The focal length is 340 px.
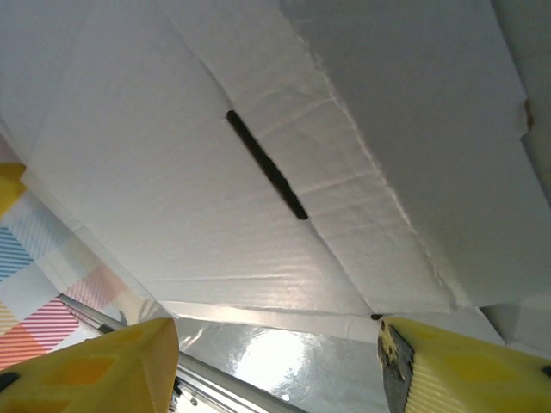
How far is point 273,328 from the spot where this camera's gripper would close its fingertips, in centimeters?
11.0

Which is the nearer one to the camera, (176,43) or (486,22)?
(486,22)

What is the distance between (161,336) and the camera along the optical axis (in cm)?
8.2

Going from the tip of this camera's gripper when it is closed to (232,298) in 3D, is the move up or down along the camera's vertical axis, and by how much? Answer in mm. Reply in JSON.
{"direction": "down", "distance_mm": 20}

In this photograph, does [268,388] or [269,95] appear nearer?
[269,95]

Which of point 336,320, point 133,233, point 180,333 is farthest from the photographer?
point 180,333

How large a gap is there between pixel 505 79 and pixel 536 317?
69 mm

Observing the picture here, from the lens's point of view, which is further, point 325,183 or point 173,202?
point 173,202

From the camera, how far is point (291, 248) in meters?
0.145

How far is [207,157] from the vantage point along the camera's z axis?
0.146 meters

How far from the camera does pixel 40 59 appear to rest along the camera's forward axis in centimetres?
18.5

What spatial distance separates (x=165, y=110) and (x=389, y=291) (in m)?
0.117

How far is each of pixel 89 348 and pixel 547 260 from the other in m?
0.112

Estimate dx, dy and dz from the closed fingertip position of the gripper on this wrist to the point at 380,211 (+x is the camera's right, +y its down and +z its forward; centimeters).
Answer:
(3.3, -3.4, 1.5)

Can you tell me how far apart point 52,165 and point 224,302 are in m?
0.177

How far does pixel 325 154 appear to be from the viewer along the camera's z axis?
108mm

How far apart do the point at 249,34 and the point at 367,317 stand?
0.115 m

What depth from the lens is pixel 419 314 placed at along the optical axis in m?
0.122

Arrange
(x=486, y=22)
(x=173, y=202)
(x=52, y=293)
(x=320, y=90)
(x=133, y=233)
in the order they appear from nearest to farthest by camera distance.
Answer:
1. (x=486, y=22)
2. (x=320, y=90)
3. (x=173, y=202)
4. (x=133, y=233)
5. (x=52, y=293)

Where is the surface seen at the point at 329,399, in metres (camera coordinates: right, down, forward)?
(0.035, 0.117, 0.205)

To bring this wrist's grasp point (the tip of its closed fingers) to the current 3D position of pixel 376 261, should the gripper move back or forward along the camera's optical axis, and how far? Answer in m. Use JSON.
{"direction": "forward", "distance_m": 0.028}

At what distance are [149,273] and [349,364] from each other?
0.575ft

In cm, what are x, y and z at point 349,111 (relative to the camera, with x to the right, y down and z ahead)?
(2.2, -2.7, 9.6)

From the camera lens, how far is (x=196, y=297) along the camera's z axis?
0.790 ft

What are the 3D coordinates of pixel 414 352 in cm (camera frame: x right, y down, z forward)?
(3.0, 3.0, 7.0)

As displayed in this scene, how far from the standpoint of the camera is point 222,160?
141 mm

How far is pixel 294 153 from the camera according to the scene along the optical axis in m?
0.116
